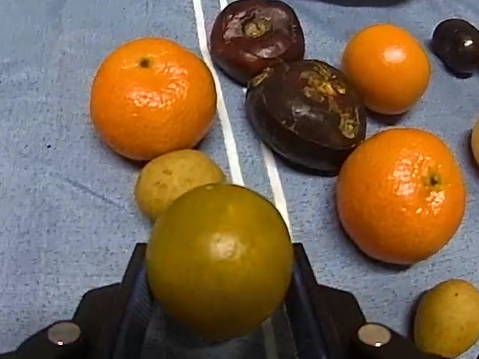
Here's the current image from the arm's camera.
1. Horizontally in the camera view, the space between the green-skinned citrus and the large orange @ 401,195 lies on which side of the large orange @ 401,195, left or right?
Left
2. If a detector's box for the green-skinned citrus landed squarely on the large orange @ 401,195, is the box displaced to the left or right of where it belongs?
Right
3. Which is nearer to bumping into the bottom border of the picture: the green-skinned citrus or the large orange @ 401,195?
The green-skinned citrus
